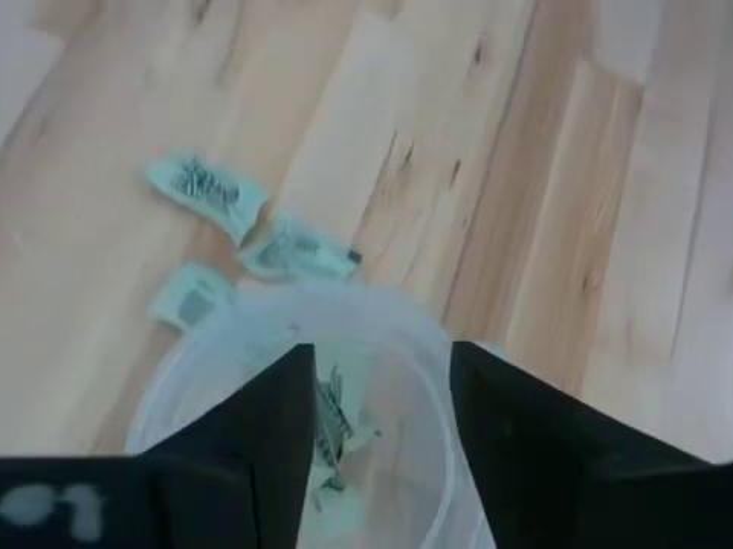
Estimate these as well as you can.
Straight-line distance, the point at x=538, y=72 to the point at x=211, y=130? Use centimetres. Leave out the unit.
19
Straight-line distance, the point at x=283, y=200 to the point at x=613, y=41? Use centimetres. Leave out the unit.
23
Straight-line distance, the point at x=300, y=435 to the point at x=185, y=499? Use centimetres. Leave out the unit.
5
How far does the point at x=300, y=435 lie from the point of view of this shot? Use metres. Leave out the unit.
0.08
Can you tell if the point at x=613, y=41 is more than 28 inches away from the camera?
no
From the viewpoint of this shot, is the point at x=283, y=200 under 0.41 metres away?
yes
